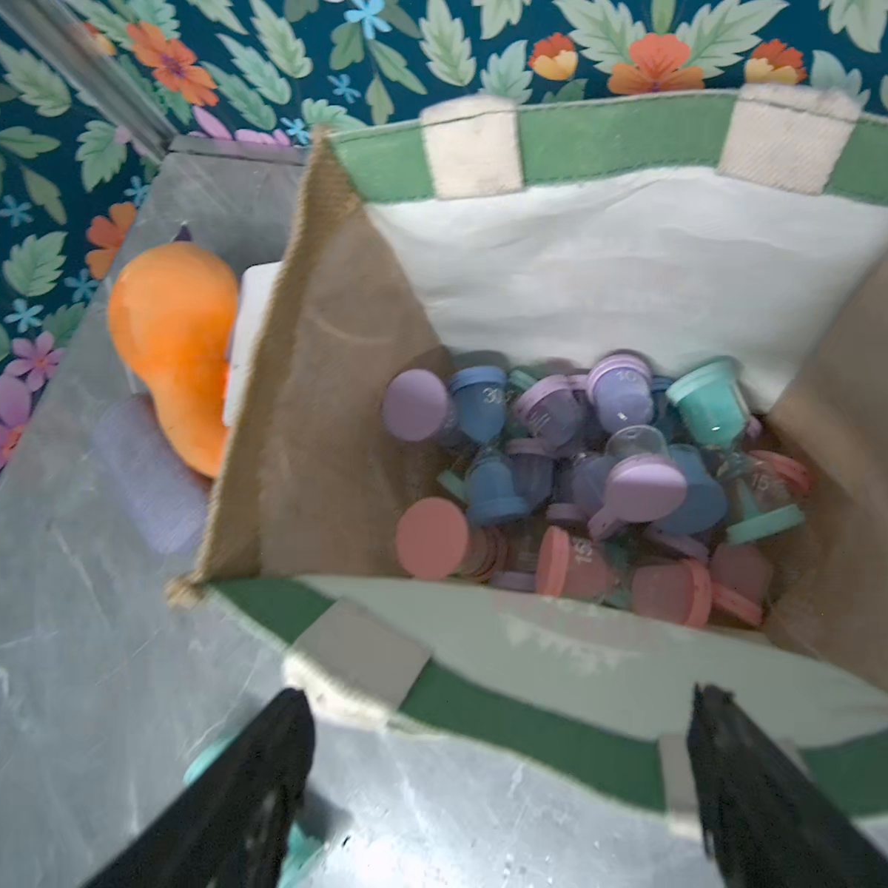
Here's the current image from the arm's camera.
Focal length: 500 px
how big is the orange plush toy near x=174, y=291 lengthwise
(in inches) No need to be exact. ~6 inches.
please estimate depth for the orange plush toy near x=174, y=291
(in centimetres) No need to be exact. ~40 centimetres.
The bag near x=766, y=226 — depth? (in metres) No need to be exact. ~0.21 metres.
